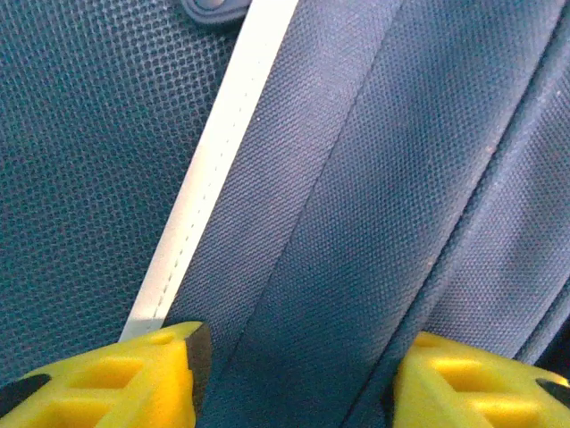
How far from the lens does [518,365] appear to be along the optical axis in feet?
0.22

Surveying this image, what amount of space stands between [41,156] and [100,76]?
0.095ft

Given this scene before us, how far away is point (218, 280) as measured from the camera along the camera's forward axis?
0.297 feet

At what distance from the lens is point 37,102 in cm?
9.6

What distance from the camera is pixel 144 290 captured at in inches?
3.46

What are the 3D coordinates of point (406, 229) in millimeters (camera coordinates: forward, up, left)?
(75, -3, -26)

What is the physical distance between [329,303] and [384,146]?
1.54 inches

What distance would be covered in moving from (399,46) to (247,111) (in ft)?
0.12

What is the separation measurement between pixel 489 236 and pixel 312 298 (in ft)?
0.15

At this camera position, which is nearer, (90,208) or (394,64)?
(394,64)

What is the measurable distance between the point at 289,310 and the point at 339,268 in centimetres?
1.8

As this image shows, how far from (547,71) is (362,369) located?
0.07 meters

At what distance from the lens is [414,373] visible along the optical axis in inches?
2.61

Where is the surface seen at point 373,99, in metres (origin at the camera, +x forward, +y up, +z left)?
(0.080, 0.027, -0.021)

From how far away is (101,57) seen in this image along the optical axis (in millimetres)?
91

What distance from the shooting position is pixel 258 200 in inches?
3.42

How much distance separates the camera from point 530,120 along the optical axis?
0.07 metres

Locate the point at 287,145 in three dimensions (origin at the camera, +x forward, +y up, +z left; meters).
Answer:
(0.084, 0.017, -0.001)

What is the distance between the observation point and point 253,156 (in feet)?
0.28
